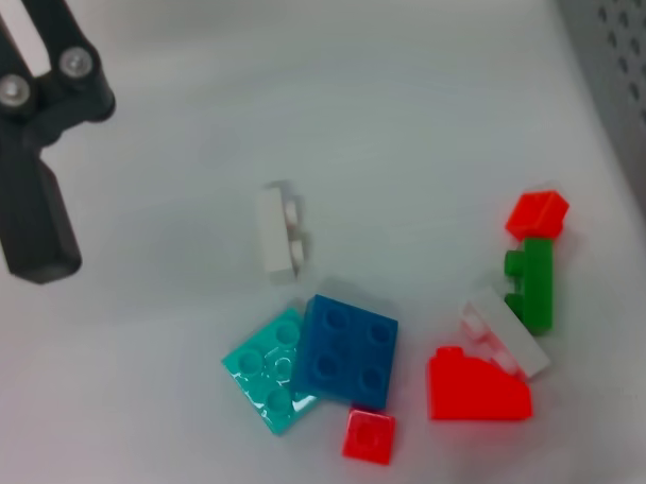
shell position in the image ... No shell in this image
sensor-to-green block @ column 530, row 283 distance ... 219 millimeters
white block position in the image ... column 276, row 234
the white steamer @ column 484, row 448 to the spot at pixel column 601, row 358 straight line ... Not found
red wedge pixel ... column 479, row 387
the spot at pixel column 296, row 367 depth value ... 210 millimeters
